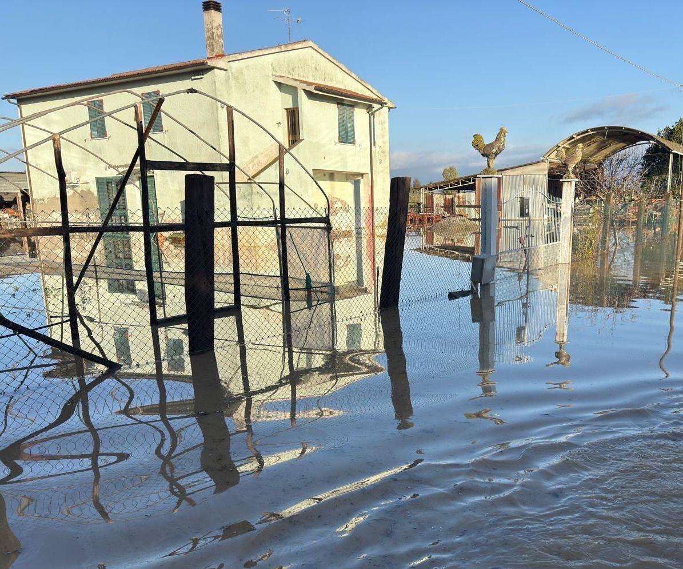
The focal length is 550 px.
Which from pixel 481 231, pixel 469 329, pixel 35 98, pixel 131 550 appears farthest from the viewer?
pixel 35 98

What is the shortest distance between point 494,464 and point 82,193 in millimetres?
24947

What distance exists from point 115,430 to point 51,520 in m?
1.38

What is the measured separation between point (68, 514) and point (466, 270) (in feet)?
42.2

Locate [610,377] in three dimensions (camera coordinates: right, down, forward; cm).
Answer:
(276, 95, 562)

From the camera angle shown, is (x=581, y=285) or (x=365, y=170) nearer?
(x=581, y=285)

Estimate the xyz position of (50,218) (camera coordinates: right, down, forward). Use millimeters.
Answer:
(-12984, -2953, 24391)

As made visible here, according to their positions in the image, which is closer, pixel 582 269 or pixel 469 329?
pixel 469 329

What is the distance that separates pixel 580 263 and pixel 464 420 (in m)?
12.2

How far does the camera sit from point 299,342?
761cm

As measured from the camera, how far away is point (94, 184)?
79.5 feet

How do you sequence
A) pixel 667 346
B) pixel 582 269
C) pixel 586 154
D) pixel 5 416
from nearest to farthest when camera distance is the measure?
pixel 5 416 < pixel 667 346 < pixel 582 269 < pixel 586 154

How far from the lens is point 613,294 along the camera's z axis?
10.6m

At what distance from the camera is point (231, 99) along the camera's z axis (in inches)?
825

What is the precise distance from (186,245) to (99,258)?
15.4 metres

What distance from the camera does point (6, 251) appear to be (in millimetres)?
25516

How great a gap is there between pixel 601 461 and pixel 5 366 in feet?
22.0

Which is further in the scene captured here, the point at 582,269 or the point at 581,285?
the point at 582,269

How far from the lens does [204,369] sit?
630 centimetres

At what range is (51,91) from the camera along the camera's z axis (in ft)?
79.3

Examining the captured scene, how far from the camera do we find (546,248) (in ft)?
48.3

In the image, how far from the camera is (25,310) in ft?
35.0

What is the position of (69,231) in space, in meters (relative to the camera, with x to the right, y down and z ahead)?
(-3.37, -0.66, 6.77)
